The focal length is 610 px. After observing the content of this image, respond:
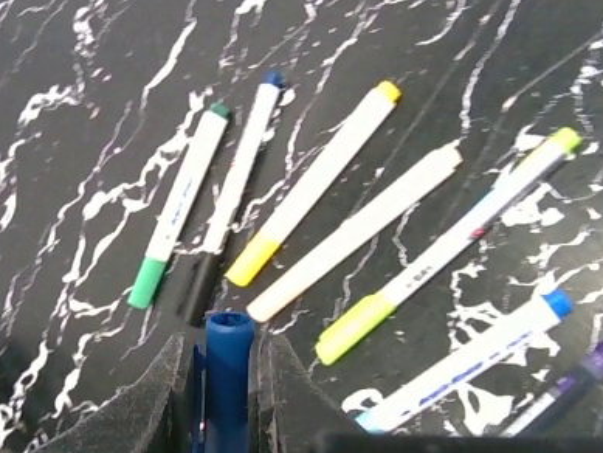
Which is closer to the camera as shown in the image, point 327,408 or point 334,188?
point 327,408

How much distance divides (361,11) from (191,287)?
16.6 cm

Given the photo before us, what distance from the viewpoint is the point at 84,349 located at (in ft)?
1.20

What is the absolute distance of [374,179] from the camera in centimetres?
29.5

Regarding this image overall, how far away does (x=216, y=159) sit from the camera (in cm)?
34.4

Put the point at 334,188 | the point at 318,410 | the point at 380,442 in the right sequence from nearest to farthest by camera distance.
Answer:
the point at 380,442
the point at 318,410
the point at 334,188

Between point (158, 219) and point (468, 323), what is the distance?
18.7 cm

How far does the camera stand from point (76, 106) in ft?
1.34

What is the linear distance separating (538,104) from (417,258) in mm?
81

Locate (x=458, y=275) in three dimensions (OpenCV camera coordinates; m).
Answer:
(0.067, 0.021, 0.267)

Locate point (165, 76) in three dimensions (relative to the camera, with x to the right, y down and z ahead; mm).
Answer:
(-83, -91, 374)

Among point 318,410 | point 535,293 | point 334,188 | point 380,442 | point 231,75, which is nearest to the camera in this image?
point 380,442

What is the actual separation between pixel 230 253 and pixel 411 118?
0.378 feet

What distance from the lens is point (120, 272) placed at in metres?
0.36

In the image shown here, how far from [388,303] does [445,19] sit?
0.13 meters

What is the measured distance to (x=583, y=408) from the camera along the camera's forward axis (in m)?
0.23

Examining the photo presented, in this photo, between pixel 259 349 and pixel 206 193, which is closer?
pixel 259 349

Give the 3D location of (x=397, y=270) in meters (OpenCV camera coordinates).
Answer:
(0.043, 0.020, 0.280)

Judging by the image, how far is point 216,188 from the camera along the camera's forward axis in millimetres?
340

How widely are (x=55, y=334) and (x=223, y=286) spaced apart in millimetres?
135

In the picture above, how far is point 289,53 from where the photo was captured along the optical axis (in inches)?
13.12

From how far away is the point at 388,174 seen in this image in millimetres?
292

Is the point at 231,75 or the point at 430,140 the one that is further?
the point at 231,75
